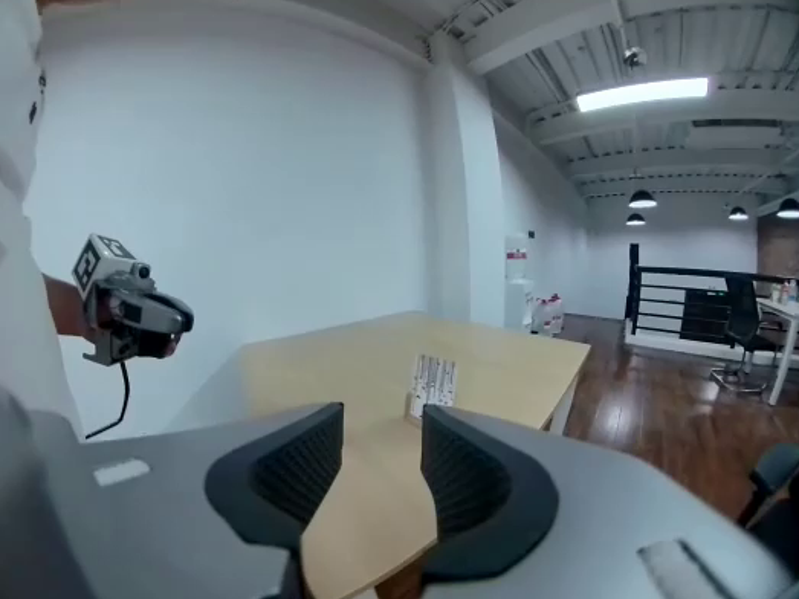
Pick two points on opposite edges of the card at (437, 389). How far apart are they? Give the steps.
Real span ≈ 8.1 cm
Opposite edges: (413, 385), (454, 392)
Apparent span = √((454 - 413)² + (392 - 385)²) = 42 px
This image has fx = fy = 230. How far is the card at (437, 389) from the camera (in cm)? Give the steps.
Distance from the camera = focal length · real span / apparent span = 230 · 8.1 / 42 = 44.4 cm
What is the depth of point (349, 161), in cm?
117.6
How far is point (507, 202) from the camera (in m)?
2.376
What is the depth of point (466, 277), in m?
1.514
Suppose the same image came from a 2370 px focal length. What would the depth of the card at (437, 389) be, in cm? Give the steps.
Distance from the camera = focal length · real span / apparent span = 2370 · 8.1 / 42 = 457.1 cm
